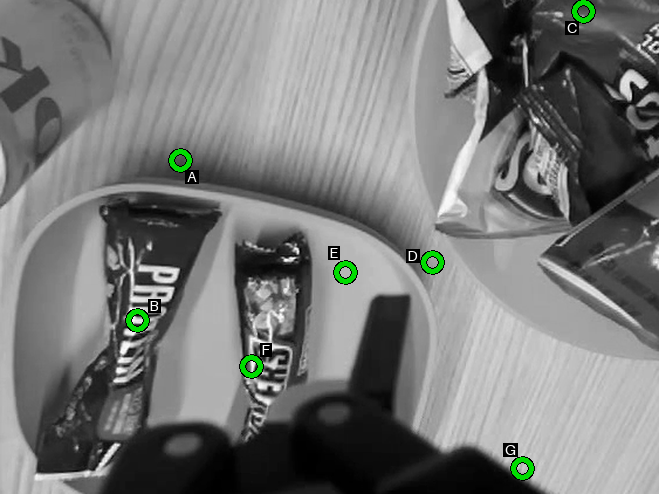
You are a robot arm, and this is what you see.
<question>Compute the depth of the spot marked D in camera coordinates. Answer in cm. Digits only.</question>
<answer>40.2</answer>
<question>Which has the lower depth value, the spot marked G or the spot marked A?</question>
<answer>spot marked A</answer>
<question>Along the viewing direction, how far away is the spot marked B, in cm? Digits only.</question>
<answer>39.7</answer>
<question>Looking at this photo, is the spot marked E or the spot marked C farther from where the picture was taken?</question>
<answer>spot marked E</answer>
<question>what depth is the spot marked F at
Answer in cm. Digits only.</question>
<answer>40.6</answer>
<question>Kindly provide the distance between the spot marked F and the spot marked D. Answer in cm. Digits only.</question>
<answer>9.6</answer>
